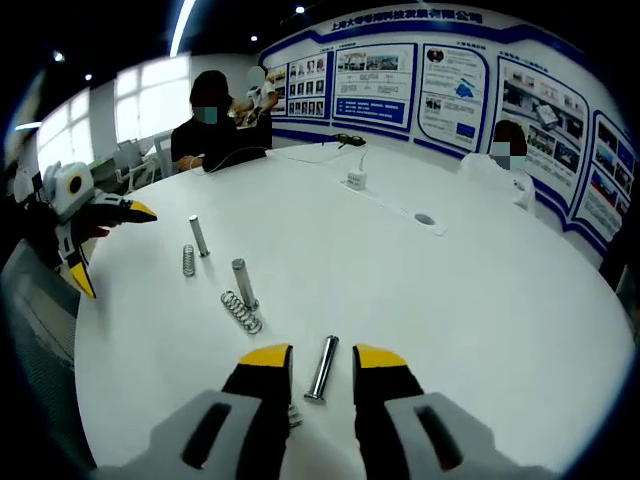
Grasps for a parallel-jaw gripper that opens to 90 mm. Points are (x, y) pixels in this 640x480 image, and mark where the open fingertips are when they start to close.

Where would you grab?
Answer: [[220, 279], [261, 308]]

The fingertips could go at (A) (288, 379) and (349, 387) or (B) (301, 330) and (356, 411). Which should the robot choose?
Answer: A

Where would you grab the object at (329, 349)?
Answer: [[308, 417], [337, 326]]

